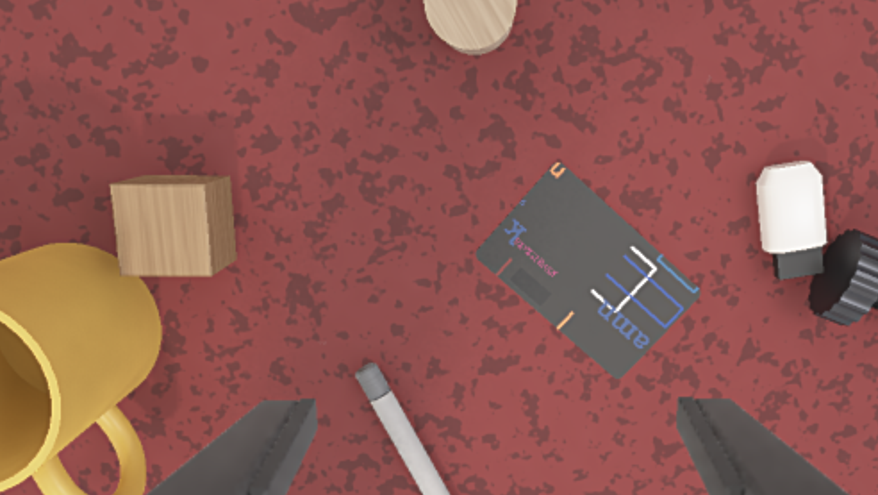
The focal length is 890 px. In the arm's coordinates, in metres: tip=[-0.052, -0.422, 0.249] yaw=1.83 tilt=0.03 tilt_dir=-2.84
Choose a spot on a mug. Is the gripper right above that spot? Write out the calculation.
Mug: pixel (79, 356)
Where the gripper would land: (497, 195)
Gap right in the picture ≈ -0.147 m
Gap up in the picture ≈ -0.047 m
Picture right, in the arm's axes = (cos(yaw), sin(yaw)) = (cos(1.83), sin(1.83)) = (-0.256, 0.967)
Picture up, in the arm's axes = (-sin(yaw), cos(yaw)) = (-0.967, -0.256)
Move = gap right * picture right + gap up * picture up = -0.147 * (-0.256, 0.967) + (-0.047) * (-0.967, -0.256) = (0.083, -0.130) m
New position = tip + move = (-0.052, -0.422) + (0.083, -0.130) = (0.031, -0.552) m
Length of the move = sqrt(0.083^2 + (-0.130)^2) = 0.154 m
Lined up (within 0.02 m)? 0.154 >= 0.02, so no
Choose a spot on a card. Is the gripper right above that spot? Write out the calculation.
Card: pixel (588, 270)
Where the gripper would land: (497, 195)
Gap right in the picture ≈ 0.038 m
Gap up in the picture ≈ -0.031 m
Picture right, in the arm's axes = (cos(yaw), sin(yaw)) = (cos(1.83), sin(1.83)) = (-0.256, 0.967)
Picture up, in the arm's axes = (-sin(yaw), cos(yaw)) = (-0.967, -0.256)
Move = gap right * picture right + gap up * picture up = 0.038 * (-0.256, 0.967) + (-0.031) * (-0.967, -0.256) = (0.020, 0.045) m
New position = tip + move = (-0.052, -0.422) + (0.020, 0.045) = (-0.032, -0.377) m
Length of the move = sqrt(0.020^2 + 0.045^2) = 0.049 m
Lined up (within 0.02 m)? 0.049 >= 0.02, so no
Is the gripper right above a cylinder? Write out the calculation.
Cylinder: pixel (470, 2)
Where the gripper would land: (497, 195)
Gap right in the picture ≈ -0.010 m
Gap up in the picture ≈ 0.073 m
Picture right, in the arm's axes = (cos(yaw), sin(yaw)) = (cos(1.83), sin(1.83)) = (-0.256, 0.967)
Picture up, in the arm's axes = (-sin(yaw), cos(yaw)) = (-0.967, -0.256)
Move = gap right * picture right + gap up * picture up = -0.010 * (-0.256, 0.967) + 0.073 * (-0.967, -0.256) = (-0.068, -0.028) m
New position = tip + move = (-0.052, -0.422) + (-0.068, -0.028) = (-0.120, -0.450) m
Length of the move = sqrt((-0.068)^2 + (-0.028)^2) = 0.074 m
Lined up (within 0.02 m)? 0.074 >= 0.02, so no
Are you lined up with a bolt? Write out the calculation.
Bolt: pixel (869, 285)
Where the gripper would land: (497, 195)
Gap right in the picture ≈ 0.146 m
Gap up in the picture ≈ -0.030 m
Picture right, in the arm's axes = (cos(yaw), sin(yaw)) = (cos(1.83), sin(1.83)) = (-0.256, 0.967)
Picture up, in the arm's axes = (-sin(yaw), cos(yaw)) = (-0.967, -0.256)
Move = gap right * picture right + gap up * picture up = 0.146 * (-0.256, 0.967) + (-0.030) * (-0.967, -0.256) = (-0.008, 0.149) m
New position = tip + move = (-0.052, -0.422) + (-0.008, 0.149) = (-0.060, -0.273) m
Length of the move = sqrt((-0.008)^2 + 0.149^2) = 0.149 m
Lined up (within 0.02 m)? 0.149 >= 0.02, so no
